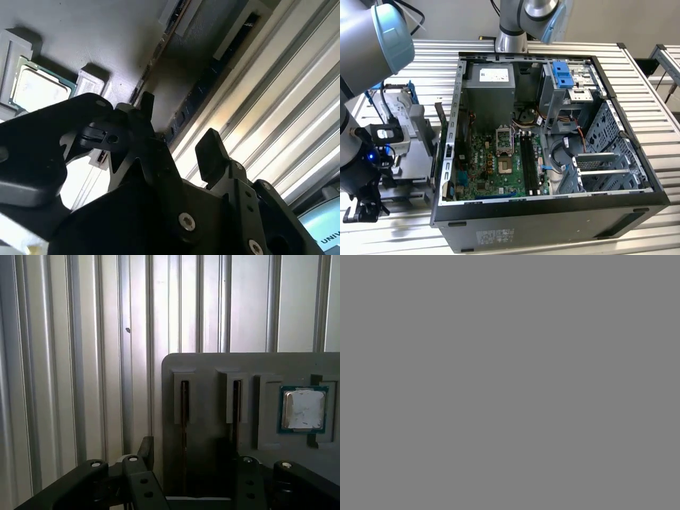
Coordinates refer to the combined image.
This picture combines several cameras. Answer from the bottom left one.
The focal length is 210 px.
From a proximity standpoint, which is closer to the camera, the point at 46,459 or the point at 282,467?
the point at 282,467

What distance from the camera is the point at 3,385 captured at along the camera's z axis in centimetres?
17.0

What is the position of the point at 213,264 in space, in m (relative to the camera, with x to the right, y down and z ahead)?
(0.033, -0.094, 0.163)

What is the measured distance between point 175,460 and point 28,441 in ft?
0.411

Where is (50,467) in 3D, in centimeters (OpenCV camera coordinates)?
(-10.3, 7.1, 17.8)

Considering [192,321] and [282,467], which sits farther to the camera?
[192,321]

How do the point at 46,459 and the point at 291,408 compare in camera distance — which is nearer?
the point at 291,408

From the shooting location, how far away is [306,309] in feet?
0.548

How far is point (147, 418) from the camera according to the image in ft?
0.573

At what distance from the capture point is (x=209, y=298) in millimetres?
165

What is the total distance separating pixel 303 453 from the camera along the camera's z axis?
17.1 centimetres

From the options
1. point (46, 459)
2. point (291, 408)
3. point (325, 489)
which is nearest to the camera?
point (325, 489)

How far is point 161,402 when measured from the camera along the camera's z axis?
173 mm

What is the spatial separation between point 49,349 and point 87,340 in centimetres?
3.2

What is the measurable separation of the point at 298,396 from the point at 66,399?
0.182 meters

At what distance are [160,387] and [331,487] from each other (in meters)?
0.120

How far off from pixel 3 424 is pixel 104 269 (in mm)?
152

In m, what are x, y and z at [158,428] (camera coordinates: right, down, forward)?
(-0.009, 0.037, 0.175)

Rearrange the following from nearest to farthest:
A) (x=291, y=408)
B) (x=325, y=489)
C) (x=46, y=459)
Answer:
1. (x=325, y=489)
2. (x=291, y=408)
3. (x=46, y=459)

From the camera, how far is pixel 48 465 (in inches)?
7.01

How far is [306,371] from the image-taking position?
0.163 metres

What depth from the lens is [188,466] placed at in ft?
0.562

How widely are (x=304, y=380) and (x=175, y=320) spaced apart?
11.2 cm
